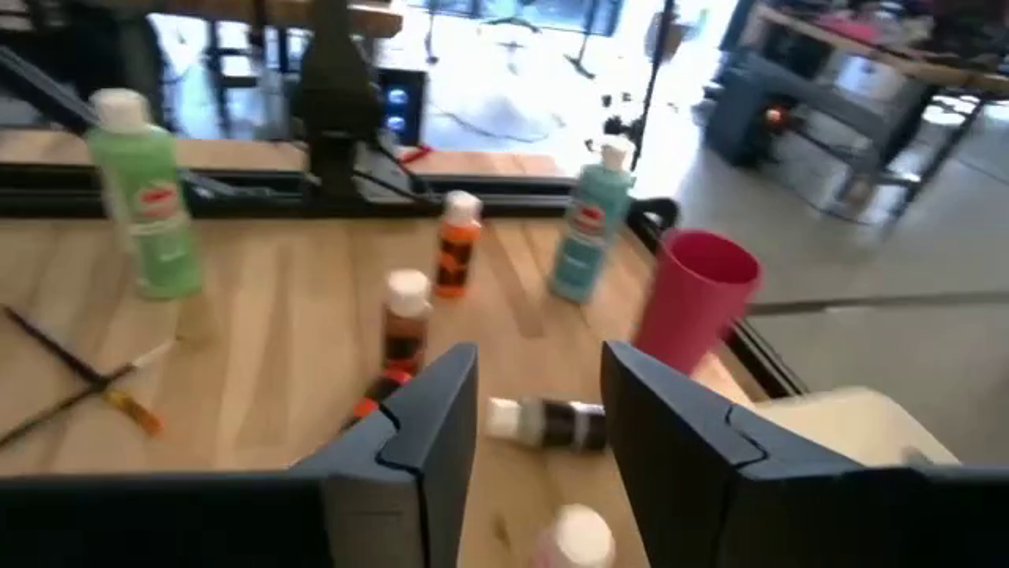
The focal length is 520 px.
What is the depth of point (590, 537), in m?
0.23
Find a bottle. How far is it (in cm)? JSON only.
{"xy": [131, 147], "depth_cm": 34.9}
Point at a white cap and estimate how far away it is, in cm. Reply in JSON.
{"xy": [120, 103], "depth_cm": 34.3}
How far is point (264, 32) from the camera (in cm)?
128.0
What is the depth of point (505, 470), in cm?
35.7
